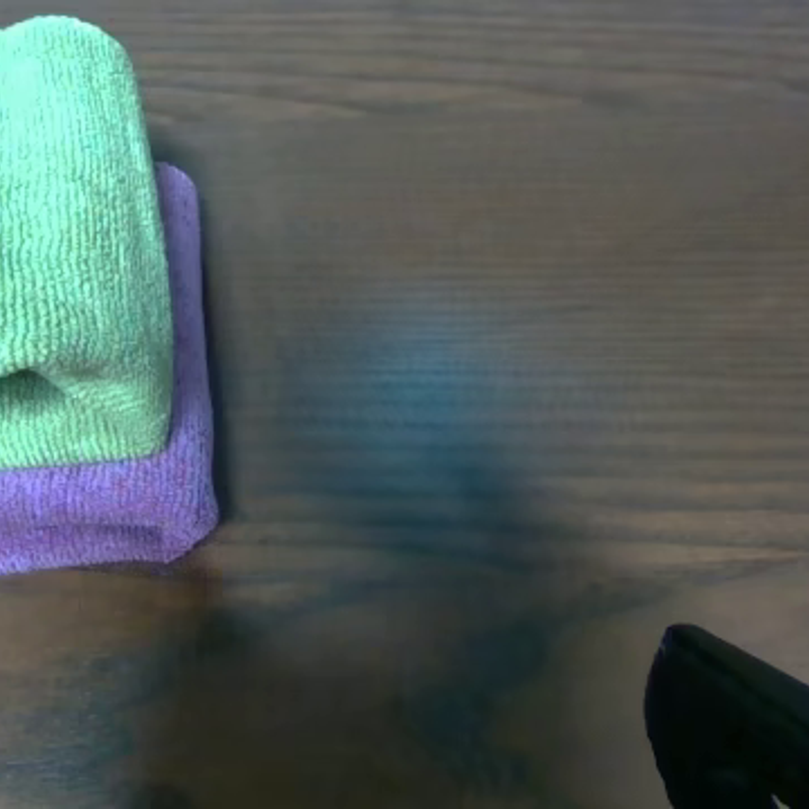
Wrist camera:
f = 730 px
Q: If the image were mistakenly rotated a full 360 degrees, which side of centre would the purple cloth at column 12, row 520 land on, left or right?
A: Left.
Q: If a grasp were aimed at the exact centre of this view, on which side of the gripper would the purple cloth at column 12, row 520 be, right or left?
A: Left.
